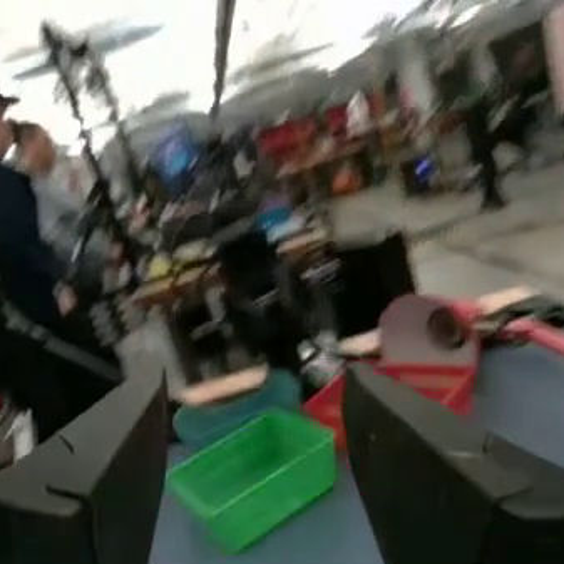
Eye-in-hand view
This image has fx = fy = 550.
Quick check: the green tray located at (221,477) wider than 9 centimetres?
Yep
